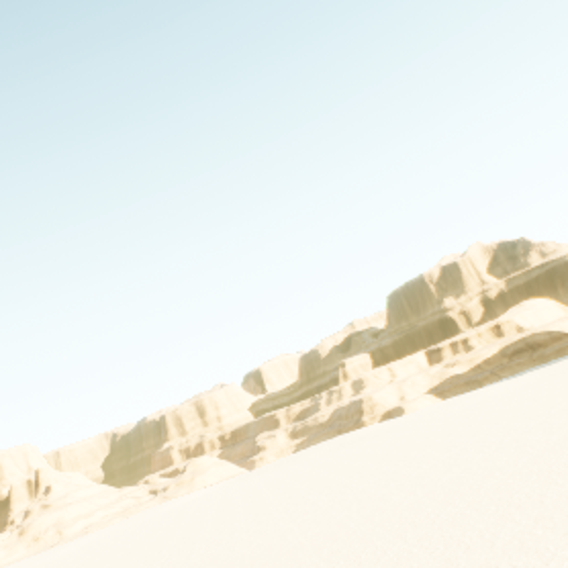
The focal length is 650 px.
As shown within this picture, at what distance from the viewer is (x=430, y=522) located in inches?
909

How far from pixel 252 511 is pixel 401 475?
13186mm

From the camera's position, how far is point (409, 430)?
232 ft

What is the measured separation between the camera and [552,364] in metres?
85.6

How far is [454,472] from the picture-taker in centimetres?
3211

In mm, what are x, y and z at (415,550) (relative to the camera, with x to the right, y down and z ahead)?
(3978, 8247, 19750)

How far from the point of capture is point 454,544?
62.5 ft

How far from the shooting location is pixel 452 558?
1764cm

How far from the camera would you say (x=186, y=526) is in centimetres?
5259

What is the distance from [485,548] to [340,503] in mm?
18102

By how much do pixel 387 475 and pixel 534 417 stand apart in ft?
32.5

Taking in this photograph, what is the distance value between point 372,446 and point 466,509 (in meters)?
44.3

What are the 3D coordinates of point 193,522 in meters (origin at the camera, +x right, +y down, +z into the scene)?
(-7.88, 21.11, 54.28)

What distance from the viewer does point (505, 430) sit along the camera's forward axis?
41899 mm

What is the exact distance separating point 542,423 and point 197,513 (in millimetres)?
35052

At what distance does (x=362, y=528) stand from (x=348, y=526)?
1625 mm

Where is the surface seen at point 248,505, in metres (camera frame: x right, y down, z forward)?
(-2.88, 18.34, 51.43)

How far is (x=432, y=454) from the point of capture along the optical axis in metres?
42.5
